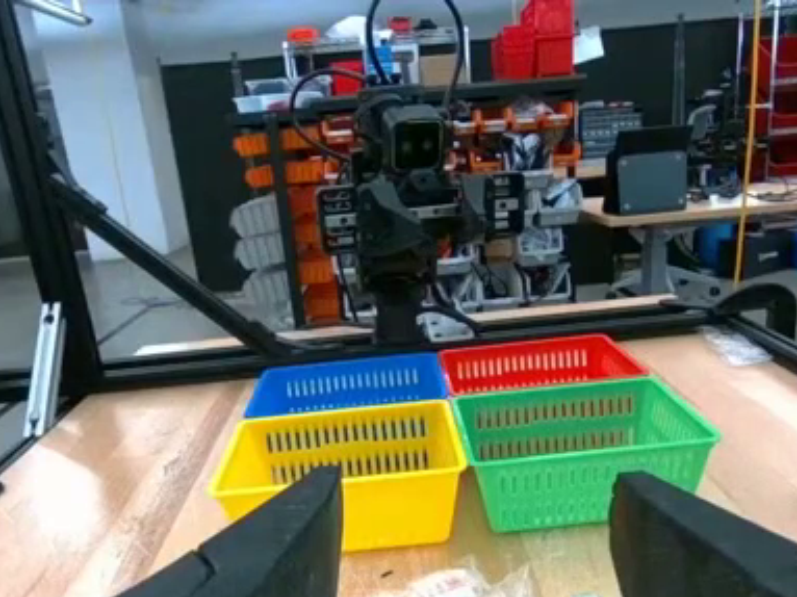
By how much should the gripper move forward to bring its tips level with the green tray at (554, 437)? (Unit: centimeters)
36.4
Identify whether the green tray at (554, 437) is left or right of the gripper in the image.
right
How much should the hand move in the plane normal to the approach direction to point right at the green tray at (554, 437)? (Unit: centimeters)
right by 10.0 and down by 16.5
